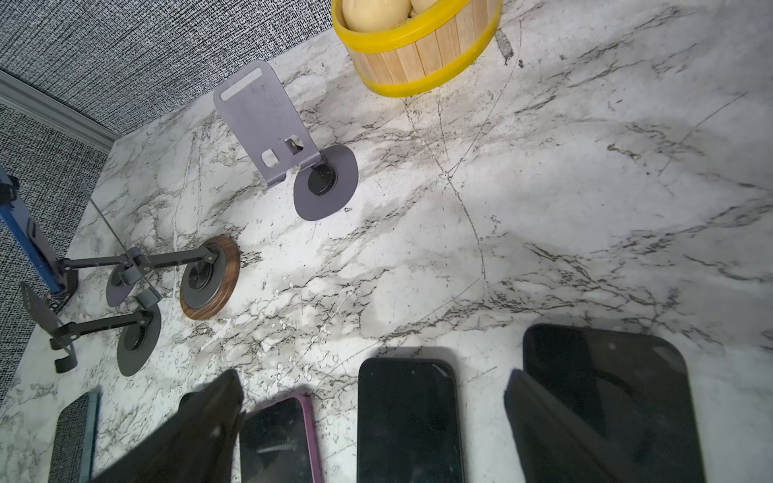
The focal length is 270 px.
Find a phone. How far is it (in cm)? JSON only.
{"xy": [409, 441], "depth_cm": 17.7}
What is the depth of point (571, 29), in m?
0.232
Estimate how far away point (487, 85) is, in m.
0.251
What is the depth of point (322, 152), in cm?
31.5
